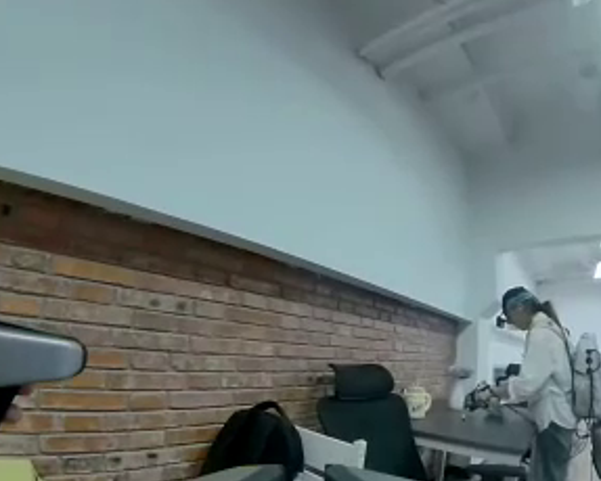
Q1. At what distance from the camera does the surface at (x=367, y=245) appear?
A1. 1.463 m

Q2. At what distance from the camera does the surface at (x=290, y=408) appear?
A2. 1.121 m

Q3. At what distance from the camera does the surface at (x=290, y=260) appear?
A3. 1.172 m

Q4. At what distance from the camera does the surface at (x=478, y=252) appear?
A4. 2.661 m

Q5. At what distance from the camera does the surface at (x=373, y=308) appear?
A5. 1.650 m

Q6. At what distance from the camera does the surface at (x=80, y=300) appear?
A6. 0.730 m

